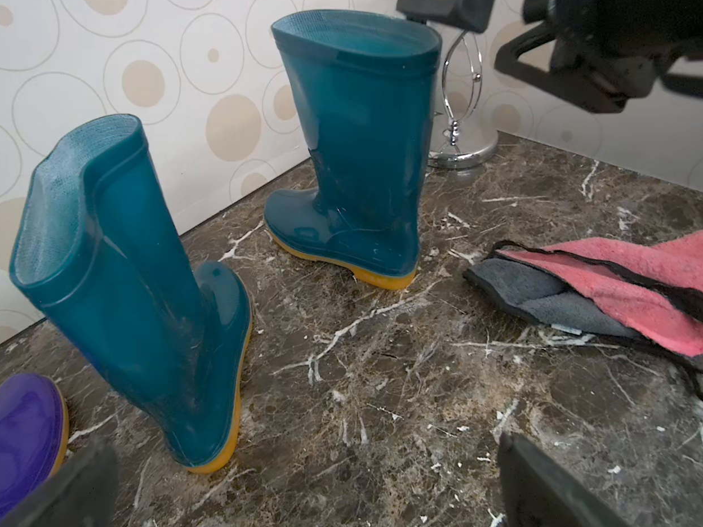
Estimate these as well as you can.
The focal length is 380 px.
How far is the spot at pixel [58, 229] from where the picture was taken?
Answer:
16.2 cm
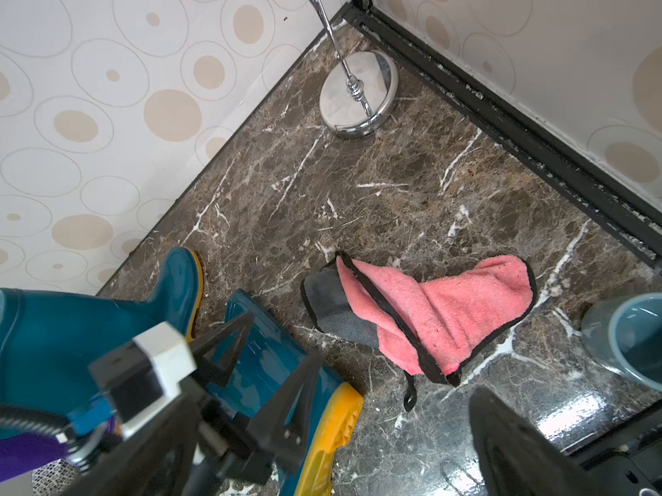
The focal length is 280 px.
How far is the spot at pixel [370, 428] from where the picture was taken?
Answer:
38.3 cm
